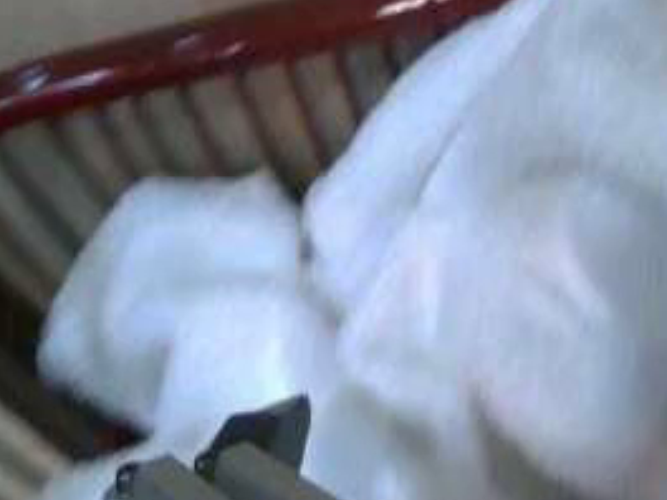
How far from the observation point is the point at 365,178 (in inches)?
10.27

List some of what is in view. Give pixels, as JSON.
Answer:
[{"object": "towel", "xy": [660, 215]}]

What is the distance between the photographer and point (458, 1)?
0.833ft

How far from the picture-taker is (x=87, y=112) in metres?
0.295

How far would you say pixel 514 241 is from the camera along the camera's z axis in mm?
214

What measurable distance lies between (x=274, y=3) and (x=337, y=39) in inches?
0.94

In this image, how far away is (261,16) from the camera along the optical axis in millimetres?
275

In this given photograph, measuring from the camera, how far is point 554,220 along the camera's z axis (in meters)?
0.207

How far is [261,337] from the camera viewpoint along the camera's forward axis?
0.283 m

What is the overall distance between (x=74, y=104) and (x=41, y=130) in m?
0.015

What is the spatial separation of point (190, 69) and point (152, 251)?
51mm

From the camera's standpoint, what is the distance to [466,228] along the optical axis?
224mm

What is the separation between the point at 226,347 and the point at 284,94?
0.067m

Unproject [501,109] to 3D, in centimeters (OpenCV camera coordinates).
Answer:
(4.6, -2.9, 21.8)

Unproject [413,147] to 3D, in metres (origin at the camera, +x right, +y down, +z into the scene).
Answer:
(0.025, -0.024, 0.247)
